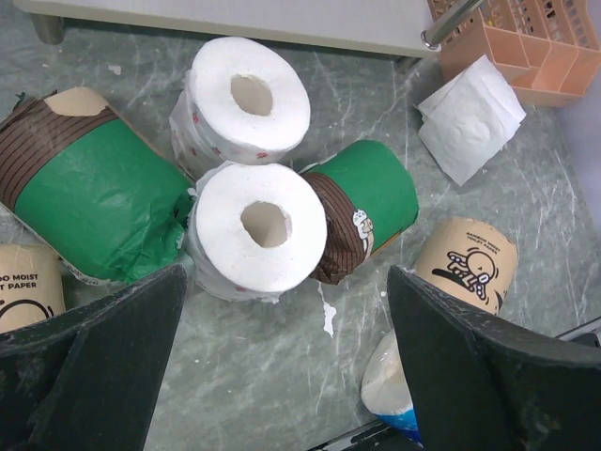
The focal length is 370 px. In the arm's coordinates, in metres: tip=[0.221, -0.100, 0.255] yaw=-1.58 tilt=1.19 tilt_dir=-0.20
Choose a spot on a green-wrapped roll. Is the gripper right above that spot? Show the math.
Green-wrapped roll: pixel (82, 178)
Where the gripper would land: (199, 308)
Gap right in the picture ~ -0.106 m
Gap up in the picture ~ 0.080 m
Picture right, in the arm's axes = (cos(yaw), sin(yaw)) = (cos(-1.58), sin(-1.58)) = (-0.009, -1.000)
Picture up, in the arm's axes = (-sin(yaw), cos(yaw)) = (1.000, -0.009)
Move = gap right * picture right + gap up * picture up = -0.106 * (-0.009, -1.000) + 0.080 * (1.000, -0.009) = (0.081, 0.105) m
Target = tip + move = (0.221, -0.100) + (0.081, 0.105) = (0.302, 0.005) m
Distance to move = sqrt(0.081**2 + 0.105**2) = 0.133 m
Lined up (within 0.02 m)? 0.133 >= 0.02, so no
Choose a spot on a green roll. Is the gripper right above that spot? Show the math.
Green roll: pixel (363, 187)
Where the gripper would land: (199, 308)
Gap right in the picture ~ 0.130 m
Gap up in the picture ~ 0.113 m
Picture right, in the arm's axes = (cos(yaw), sin(yaw)) = (cos(-1.58), sin(-1.58)) = (-0.009, -1.000)
Picture up, in the arm's axes = (-sin(yaw), cos(yaw)) = (1.000, -0.009)
Move = gap right * picture right + gap up * picture up = 0.130 * (-0.009, -1.000) + 0.113 * (1.000, -0.009) = (0.112, -0.131) m
Target = tip + move = (0.221, -0.100) + (0.112, -0.131) = (0.333, -0.231) m
Distance to move = sqrt(0.112**2 + (-0.131)**2) = 0.172 m
Lined up (within 0.02 m)? 0.172 >= 0.02, so no
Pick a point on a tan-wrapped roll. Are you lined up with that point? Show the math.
Tan-wrapped roll: pixel (468, 258)
Where the gripper would land: (199, 308)
Gap right in the picture ~ 0.270 m
Gap up in the picture ~ 0.056 m
Picture right, in the arm's axes = (cos(yaw), sin(yaw)) = (cos(-1.58), sin(-1.58)) = (-0.009, -1.000)
Picture up, in the arm's axes = (-sin(yaw), cos(yaw)) = (1.000, -0.009)
Move = gap right * picture right + gap up * picture up = 0.270 * (-0.009, -1.000) + 0.056 * (1.000, -0.009) = (0.054, -0.271) m
Target = tip + move = (0.221, -0.100) + (0.054, -0.271) = (0.275, -0.371) m
Distance to move = sqrt(0.054**2 + (-0.271)**2) = 0.276 m
Lined up (within 0.02 m)? 0.276 >= 0.02, so no
